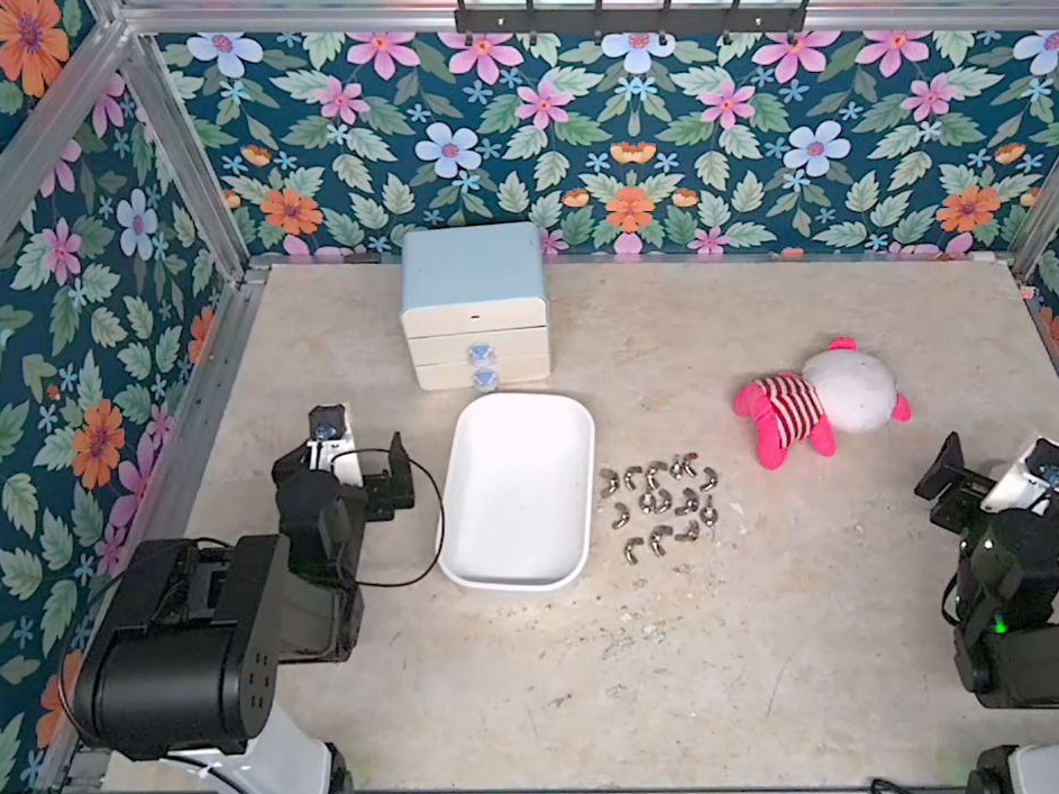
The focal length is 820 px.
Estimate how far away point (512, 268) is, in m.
1.00
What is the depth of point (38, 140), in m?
0.80
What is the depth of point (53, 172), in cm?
87.7
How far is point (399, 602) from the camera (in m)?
0.92
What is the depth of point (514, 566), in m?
0.91
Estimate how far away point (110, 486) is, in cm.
97.7
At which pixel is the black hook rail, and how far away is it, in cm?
(530, 19), 95.5 cm
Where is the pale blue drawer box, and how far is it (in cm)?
(474, 307), 99.1 cm
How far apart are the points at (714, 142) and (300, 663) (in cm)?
80.0
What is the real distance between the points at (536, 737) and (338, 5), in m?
0.83
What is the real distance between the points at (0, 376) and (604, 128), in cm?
73.4
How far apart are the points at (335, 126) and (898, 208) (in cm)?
80.3
